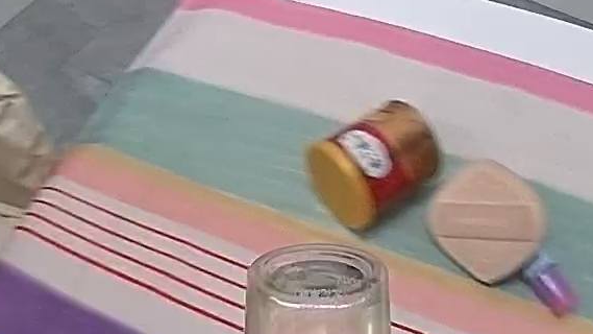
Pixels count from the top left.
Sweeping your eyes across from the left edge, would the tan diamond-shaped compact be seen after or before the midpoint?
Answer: After
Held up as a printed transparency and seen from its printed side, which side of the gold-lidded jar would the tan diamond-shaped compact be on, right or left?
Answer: Right
